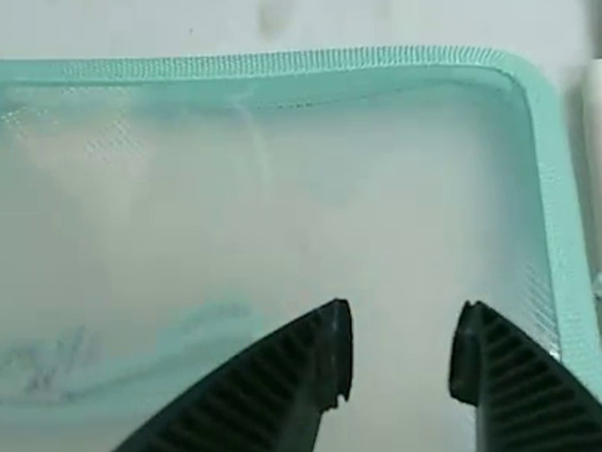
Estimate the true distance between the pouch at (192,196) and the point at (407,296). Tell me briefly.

Around 71 mm.

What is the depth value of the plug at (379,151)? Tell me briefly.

I don't see the plug anywhere in the frame.

